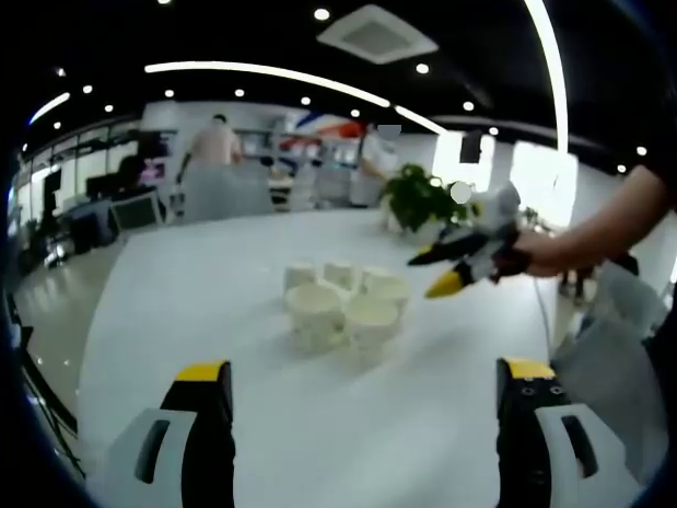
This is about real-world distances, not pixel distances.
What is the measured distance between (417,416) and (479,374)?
13.3 cm

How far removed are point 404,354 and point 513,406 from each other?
28.7 cm

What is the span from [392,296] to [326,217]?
34.79 inches

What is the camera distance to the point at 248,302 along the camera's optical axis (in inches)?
16.47

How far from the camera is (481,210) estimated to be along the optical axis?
10.91 inches

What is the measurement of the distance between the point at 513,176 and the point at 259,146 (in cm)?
552.5

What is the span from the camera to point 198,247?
25.41 inches

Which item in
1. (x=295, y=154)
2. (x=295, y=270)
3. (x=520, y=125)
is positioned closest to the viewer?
(x=295, y=270)

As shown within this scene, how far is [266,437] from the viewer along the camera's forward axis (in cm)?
18.1

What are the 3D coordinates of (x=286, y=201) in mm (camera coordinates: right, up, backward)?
(-597, 587, -2559)

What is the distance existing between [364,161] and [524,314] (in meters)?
1.429

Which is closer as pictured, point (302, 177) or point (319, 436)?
point (319, 436)

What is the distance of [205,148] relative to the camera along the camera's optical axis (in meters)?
1.901

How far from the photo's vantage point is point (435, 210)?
0.779m

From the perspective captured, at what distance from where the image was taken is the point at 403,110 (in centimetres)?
451.9

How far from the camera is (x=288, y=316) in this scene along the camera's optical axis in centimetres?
39.1

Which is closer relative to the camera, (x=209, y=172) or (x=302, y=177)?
(x=209, y=172)

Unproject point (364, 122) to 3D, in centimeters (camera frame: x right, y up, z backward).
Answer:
(63.8, 353.4, -552.0)

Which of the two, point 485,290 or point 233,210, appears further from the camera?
point 233,210

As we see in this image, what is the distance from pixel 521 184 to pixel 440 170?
2117 millimetres

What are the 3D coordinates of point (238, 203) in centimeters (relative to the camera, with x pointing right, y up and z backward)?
(-48.0, 24.5, -103.4)

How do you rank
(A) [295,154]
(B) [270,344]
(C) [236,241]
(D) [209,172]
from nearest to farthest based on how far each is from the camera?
(B) [270,344]
(C) [236,241]
(D) [209,172]
(A) [295,154]

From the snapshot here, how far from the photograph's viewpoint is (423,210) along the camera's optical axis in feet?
2.579
